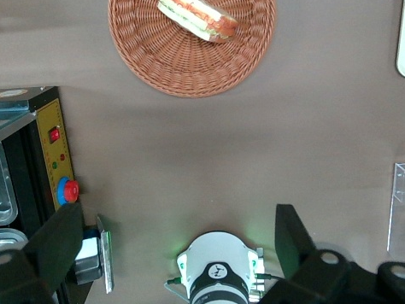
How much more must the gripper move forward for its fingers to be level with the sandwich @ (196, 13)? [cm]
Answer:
About 39.1cm.
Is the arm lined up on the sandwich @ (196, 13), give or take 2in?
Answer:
No.
